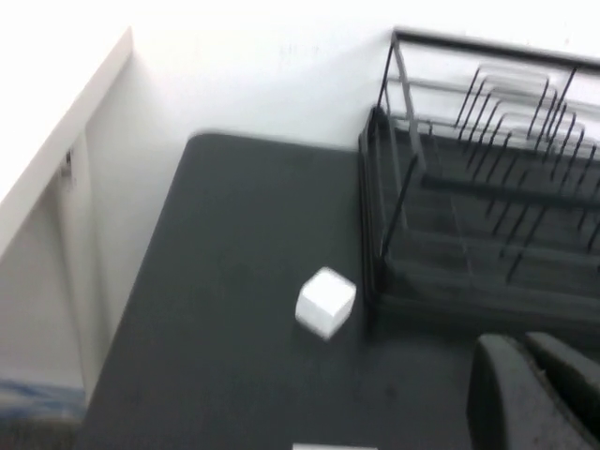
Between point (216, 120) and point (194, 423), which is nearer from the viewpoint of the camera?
point (194, 423)

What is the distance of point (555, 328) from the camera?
1.702ft

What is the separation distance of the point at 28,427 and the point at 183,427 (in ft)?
3.103

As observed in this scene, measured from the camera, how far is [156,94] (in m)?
0.687

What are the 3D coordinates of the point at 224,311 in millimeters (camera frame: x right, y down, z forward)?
(-63, 69, 492)

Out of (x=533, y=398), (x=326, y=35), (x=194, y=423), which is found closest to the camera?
(x=533, y=398)

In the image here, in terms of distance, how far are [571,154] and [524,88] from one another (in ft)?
0.392

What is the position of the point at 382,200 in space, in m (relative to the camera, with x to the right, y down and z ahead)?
(0.088, -0.033, 0.584)

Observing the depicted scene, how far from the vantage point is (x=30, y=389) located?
105.2 cm

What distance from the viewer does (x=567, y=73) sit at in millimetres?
691

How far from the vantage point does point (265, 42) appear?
0.646 m

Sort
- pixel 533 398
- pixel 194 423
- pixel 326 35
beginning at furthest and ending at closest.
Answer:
pixel 326 35 > pixel 194 423 > pixel 533 398

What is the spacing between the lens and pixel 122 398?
16.25 inches

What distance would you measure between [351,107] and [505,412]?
2.116ft

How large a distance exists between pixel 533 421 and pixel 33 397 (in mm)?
1156

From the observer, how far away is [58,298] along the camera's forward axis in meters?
0.892

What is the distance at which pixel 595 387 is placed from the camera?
8.8 centimetres

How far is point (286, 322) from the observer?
19.42 inches

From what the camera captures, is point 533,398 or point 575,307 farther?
point 575,307

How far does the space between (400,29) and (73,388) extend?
843 millimetres

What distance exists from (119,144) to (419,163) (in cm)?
44.7

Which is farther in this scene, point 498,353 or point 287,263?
point 287,263

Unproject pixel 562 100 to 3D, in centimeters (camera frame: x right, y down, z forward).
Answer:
(33.2, -16.4, 71.2)
